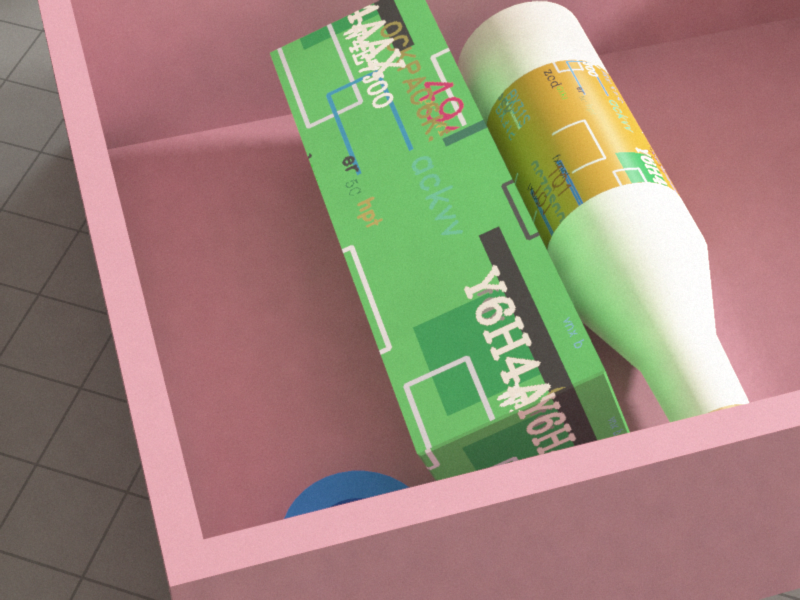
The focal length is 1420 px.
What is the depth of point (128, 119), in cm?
63.8
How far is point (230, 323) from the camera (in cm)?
58.6
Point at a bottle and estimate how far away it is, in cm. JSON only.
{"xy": [601, 203], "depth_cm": 55.6}
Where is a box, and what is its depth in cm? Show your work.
Position in the image: (442, 246)
Opposite edges: (352, 277), (525, 207)
Span in pixels = sqrt((525 - 352)^2 + (277 - 207)^2) = 187 px
Physical span ≈ 6.7 cm
Distance = focal length * physical span / span in pixels = 1420 * 6.7 / 187 = 50.9 cm
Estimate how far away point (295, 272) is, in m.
0.60
